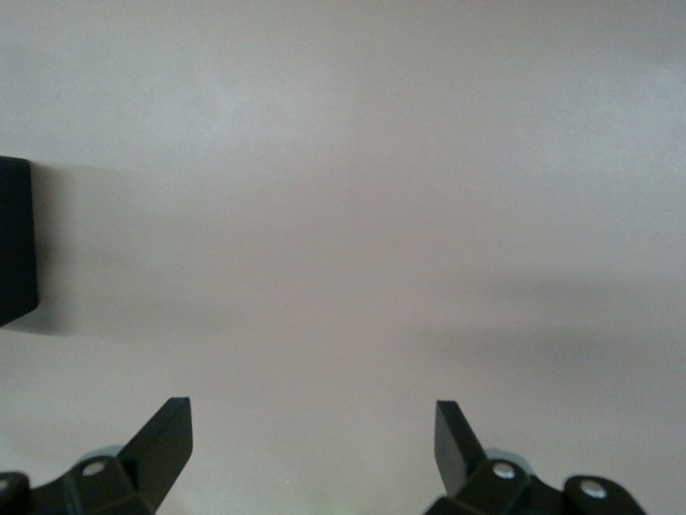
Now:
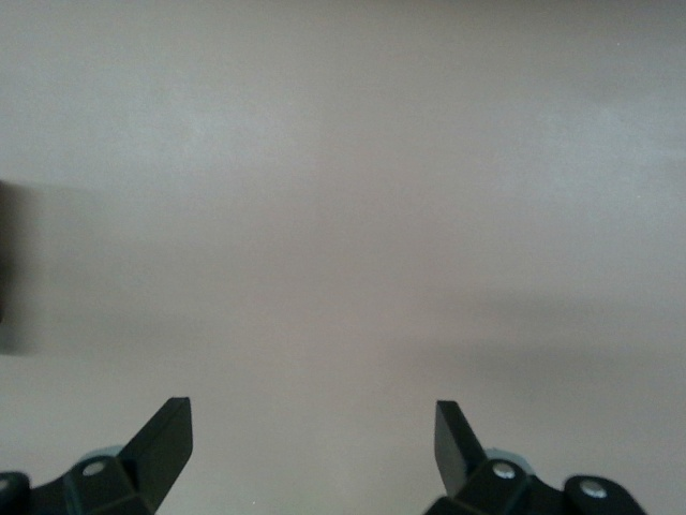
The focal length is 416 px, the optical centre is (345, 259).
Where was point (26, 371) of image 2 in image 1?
[64, 352]
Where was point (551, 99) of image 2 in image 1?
[603, 61]
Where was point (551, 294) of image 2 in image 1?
[598, 273]
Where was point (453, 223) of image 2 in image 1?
[494, 199]
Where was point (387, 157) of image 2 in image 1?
[423, 129]
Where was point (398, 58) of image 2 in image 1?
[435, 22]
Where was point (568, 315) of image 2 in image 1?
[616, 296]
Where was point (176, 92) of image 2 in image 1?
[203, 67]
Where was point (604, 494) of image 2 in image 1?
on the gripper
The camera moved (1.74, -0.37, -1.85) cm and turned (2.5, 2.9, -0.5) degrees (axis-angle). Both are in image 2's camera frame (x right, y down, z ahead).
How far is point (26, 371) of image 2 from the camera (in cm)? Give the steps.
Match in image 1: (64, 352)
Lens distortion: small
Corrected for the turn = (64, 352) rotated by (-2.5, -2.9, 0.5) degrees = (28, 372)
Parallax in x = 28 - 26 = 2 px, too small to triangulate
Estimated depth ≈ 61.9 cm
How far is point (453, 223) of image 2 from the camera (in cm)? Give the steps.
Match in image 1: (494, 199)
Lens distortion: small
Corrected for the turn = (494, 199) rotated by (-2.5, -2.9, 0.5) degrees = (470, 219)
Parallax in x = 470 - 453 = 17 px
Pixels from centre = 470 - 345 = 125 px
Depth = (focal length · move right - pixels from centre · move ahead) / parallax = (416 · 1.74 - 125 · (-1.85)) / 17 = (723.84 - (-231.25)) / 17 = 955.09 / 17 = 56.2 cm
